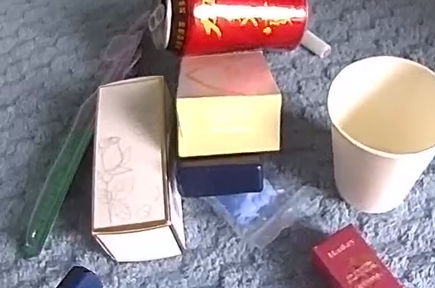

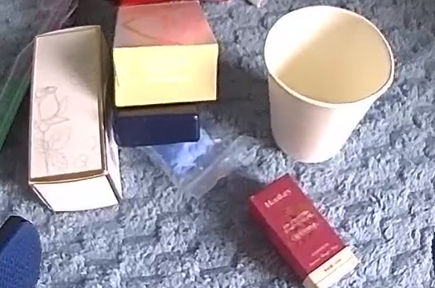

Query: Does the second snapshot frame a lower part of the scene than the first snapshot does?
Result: yes
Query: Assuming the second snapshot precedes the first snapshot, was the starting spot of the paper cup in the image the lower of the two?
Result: no
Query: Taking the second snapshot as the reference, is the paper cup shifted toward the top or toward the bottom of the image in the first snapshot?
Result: toward the bottom
